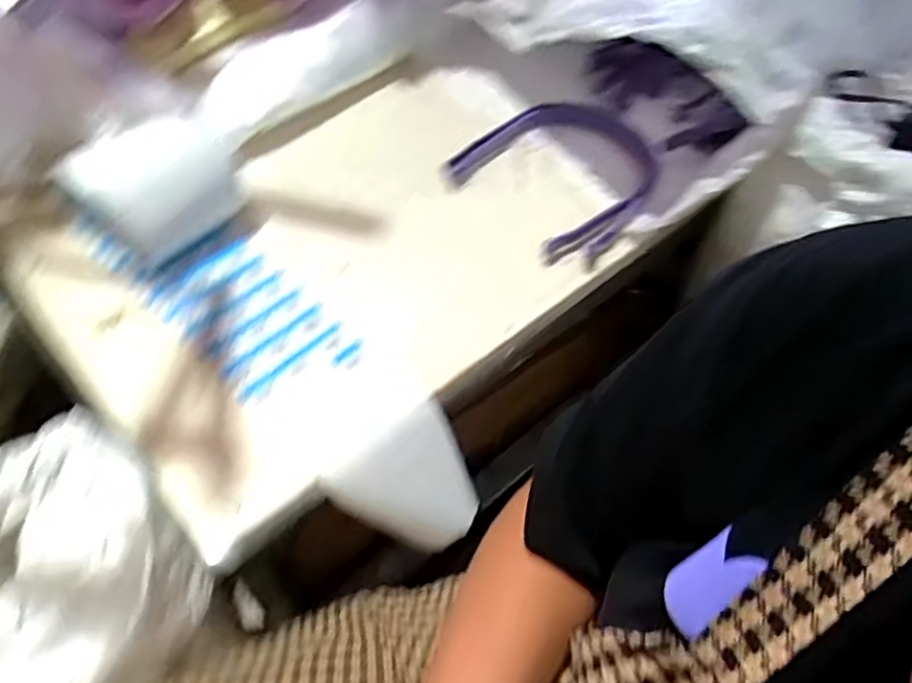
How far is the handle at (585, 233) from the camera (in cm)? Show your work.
Edges: (484, 134), (615, 242)
True span ≈ 19.1 cm
Span in the image = √((615 − 484)² + (242 − 134)²) = 170 px
Focal length ≈ 690 px
Distance from the camera = focal length × true span ÷ span in the image = 690 × 19.1 ÷ 170 = 77.5 cm
